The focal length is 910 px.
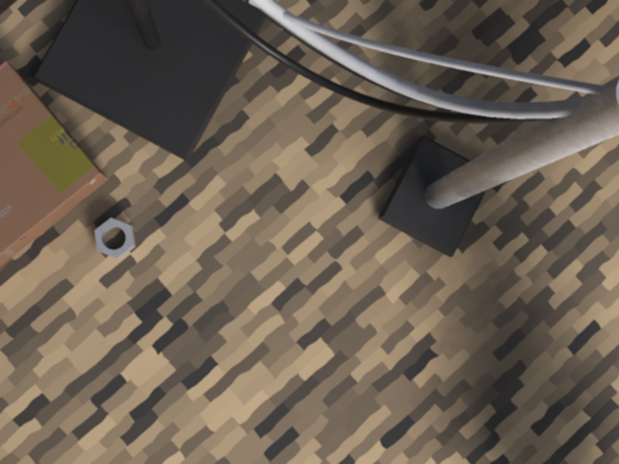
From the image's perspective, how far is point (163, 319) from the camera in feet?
2.185

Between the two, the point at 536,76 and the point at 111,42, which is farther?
the point at 111,42

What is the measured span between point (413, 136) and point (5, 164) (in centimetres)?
29.5

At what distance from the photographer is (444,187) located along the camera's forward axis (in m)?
0.604

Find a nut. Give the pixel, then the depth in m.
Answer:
(102, 233), 0.654 m

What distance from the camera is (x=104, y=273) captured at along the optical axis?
66.5cm

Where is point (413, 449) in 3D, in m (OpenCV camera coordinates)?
(0.077, 0.161, 0.672)

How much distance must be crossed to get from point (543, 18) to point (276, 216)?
257mm

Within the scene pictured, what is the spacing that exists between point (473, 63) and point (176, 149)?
324mm

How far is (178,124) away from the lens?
26.01 inches

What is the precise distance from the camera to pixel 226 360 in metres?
0.667

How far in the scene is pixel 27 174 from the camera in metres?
0.632

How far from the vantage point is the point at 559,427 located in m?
0.681

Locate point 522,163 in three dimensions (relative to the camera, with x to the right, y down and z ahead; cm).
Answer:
(10.4, -3.4, 44.4)

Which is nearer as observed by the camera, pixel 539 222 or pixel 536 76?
pixel 536 76

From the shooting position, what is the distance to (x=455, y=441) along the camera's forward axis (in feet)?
2.214

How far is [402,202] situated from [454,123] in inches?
3.00
